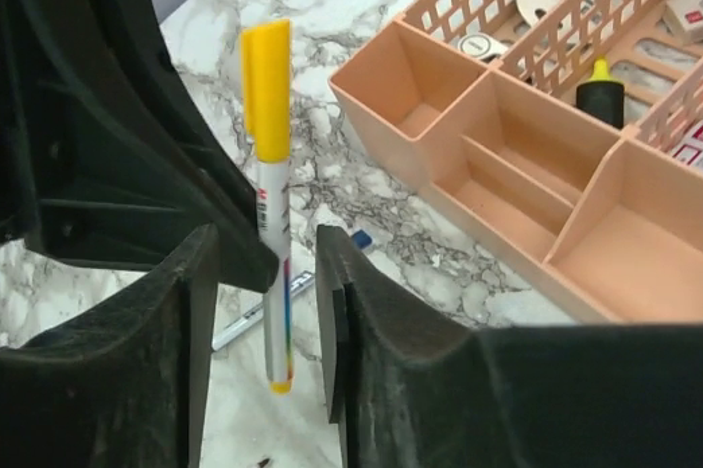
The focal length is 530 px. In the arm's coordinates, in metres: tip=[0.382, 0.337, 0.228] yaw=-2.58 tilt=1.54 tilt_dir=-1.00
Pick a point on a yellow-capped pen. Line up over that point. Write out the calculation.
Yellow-capped pen: at (267, 69)
Where the gripper would land: (420, 405)
Error right in the image ~ 0.012 m, ignoring height (the point only appears left of the landing spot because of the viewpoint)
Error up in the image ~ 0.035 m
Image right, in the arm's axes = (cos(yaw), sin(yaw)) = (cos(-2.58), sin(-2.58)) = (-0.846, -0.533)
Image up, in the arm's axes = (-sin(yaw), cos(yaw)) = (0.533, -0.846)
Move = error right * image right + error up * image up = 0.012 * (-0.846, -0.533) + 0.035 * (0.533, -0.846) = (0.009, -0.036) m
New position = tip + move = (0.382, 0.337) + (0.009, -0.036) = (0.391, 0.301) m
Distance to move = sqrt(0.009**2 + (-0.036)**2) = 0.037 m
Lined up before the move (within 0.02 m)? 0.037 >= 0.02, so no
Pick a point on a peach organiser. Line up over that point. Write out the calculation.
Peach organiser: at (608, 223)
Where the gripper would land: (420, 405)
Error right in the image ~ 0.122 m
Error up in the image ~ 0.072 m
Image right, in the arm's axes = (cos(yaw), sin(yaw)) = (cos(-2.58), sin(-2.58)) = (-0.846, -0.533)
Image up, in the arm's axes = (-sin(yaw), cos(yaw)) = (0.533, -0.846)
Move = error right * image right + error up * image up = 0.122 * (-0.846, -0.533) + 0.072 * (0.533, -0.846) = (-0.065, -0.126) m
New position = tip + move = (0.382, 0.337) + (-0.065, -0.126) = (0.317, 0.211) m
Distance to move = sqrt((-0.065)**2 + (-0.126)**2) = 0.142 m
Lined up before the move (within 0.02 m)? 0.142 >= 0.02, so no
